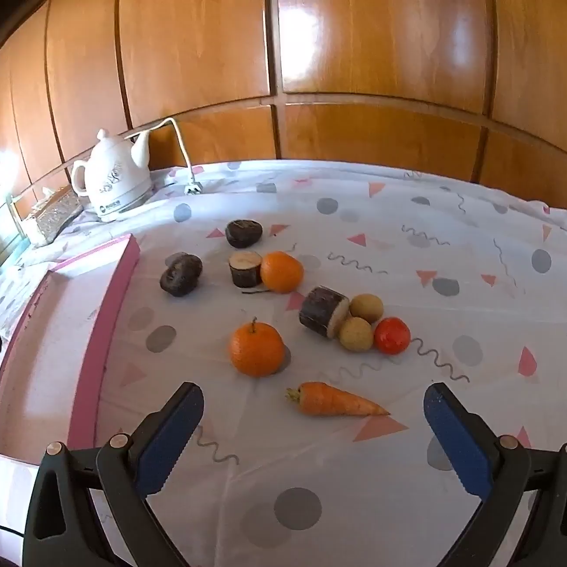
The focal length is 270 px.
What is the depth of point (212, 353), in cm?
18.8
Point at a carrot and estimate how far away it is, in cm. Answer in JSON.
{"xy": [317, 398], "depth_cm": 15.2}
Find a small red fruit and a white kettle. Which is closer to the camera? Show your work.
Small red fruit: at (392, 335), depth ~ 17.8 cm
White kettle: at (116, 158), depth ~ 35.0 cm
Depths: 17.8 < 35.0
Closer: small red fruit
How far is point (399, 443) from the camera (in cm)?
14.0
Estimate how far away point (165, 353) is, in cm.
18.6
